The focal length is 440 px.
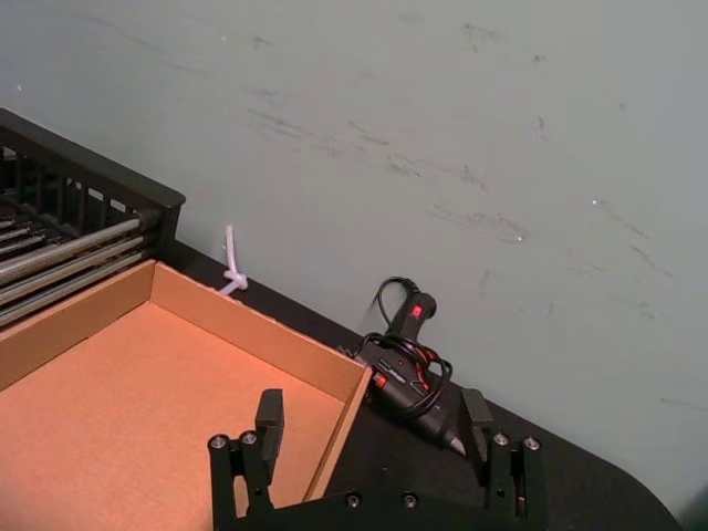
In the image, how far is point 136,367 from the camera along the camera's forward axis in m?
0.305

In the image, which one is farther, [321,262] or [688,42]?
[321,262]

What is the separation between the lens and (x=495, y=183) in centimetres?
35.8

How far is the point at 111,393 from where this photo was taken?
0.920 feet

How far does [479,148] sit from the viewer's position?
0.353 meters

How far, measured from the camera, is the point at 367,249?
0.413m

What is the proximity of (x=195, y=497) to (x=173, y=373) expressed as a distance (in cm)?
9.8

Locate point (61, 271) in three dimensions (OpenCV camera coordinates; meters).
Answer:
(-0.186, 0.000, 0.272)

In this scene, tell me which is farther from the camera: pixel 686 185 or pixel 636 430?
pixel 636 430

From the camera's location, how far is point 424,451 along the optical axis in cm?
33.2

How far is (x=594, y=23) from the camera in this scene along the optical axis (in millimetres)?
304

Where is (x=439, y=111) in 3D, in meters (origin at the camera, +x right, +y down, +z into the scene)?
(0.067, -0.131, 0.354)

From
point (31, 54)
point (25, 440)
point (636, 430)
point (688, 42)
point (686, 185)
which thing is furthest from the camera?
point (31, 54)

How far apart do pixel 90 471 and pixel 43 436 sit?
1.40 inches

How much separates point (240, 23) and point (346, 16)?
0.100 metres

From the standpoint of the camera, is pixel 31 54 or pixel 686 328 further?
pixel 31 54

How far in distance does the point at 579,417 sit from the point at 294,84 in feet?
1.314

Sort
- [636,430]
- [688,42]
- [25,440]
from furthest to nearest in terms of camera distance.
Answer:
[636,430] → [688,42] → [25,440]

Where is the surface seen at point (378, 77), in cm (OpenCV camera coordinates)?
(1.8, -16.1, 36.0)

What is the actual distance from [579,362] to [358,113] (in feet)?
0.962

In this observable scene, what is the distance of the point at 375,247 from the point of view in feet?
1.343

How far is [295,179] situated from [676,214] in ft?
1.033

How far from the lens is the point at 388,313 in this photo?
428 millimetres
